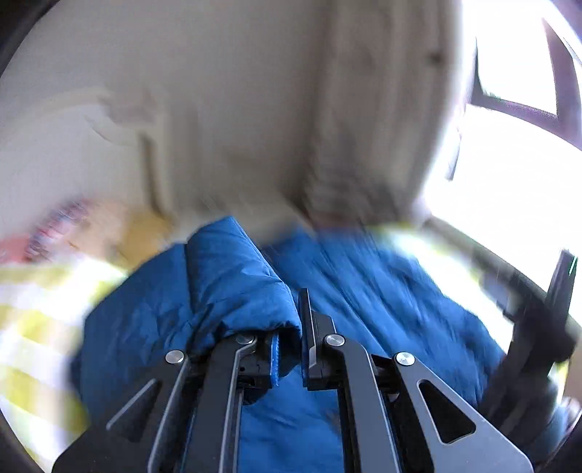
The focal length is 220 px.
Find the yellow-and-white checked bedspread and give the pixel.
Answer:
[33, 316]

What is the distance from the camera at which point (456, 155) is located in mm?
868

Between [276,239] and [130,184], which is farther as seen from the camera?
[130,184]

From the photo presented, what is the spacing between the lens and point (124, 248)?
2.021 ft

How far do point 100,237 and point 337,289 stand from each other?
2.564 ft

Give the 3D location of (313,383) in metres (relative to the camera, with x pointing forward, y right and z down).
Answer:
(0.062, 0.006, 0.045)

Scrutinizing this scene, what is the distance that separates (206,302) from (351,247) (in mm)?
315

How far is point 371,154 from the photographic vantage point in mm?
706

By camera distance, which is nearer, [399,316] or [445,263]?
[399,316]

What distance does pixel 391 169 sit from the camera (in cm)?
60.4

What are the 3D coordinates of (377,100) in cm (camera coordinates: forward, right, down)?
(62.6, 29.1, -48.4)

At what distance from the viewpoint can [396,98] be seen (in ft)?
1.752

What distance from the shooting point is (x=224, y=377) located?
55 mm

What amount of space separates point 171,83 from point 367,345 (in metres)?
1.107

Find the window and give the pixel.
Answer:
(516, 91)

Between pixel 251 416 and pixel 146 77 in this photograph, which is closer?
pixel 251 416

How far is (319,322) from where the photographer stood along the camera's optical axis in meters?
0.090

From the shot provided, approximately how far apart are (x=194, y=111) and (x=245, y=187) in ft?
1.510

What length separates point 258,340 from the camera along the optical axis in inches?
3.05
